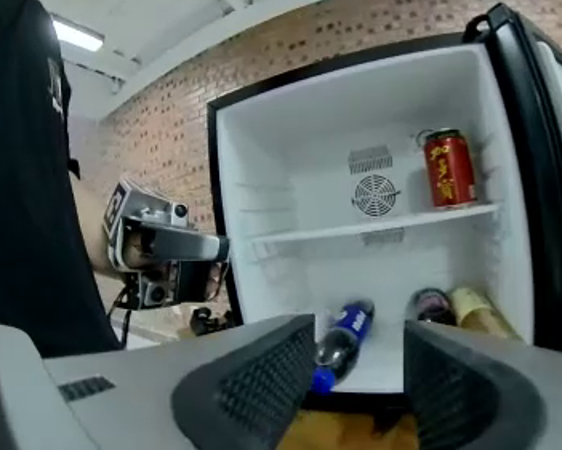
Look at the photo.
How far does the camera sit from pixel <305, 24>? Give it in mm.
1330 millimeters

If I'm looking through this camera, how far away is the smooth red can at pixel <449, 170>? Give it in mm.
271 millimeters

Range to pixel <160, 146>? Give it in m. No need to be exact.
1.89 meters

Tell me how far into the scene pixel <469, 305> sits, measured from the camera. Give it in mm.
277 millimeters

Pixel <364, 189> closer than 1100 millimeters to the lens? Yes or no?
yes

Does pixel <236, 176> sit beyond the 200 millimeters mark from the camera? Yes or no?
yes

